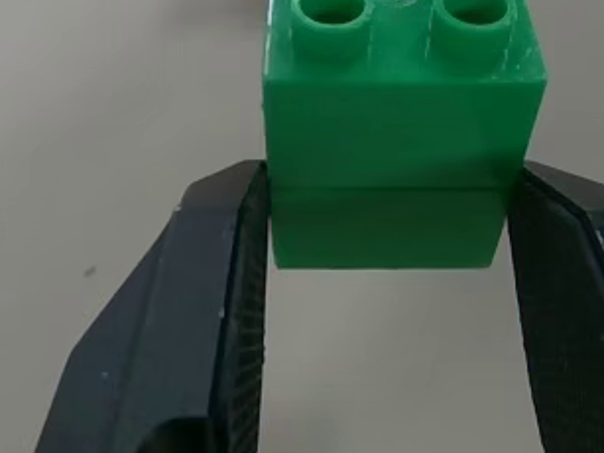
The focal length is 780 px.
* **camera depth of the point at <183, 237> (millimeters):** 75
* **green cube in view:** YES.
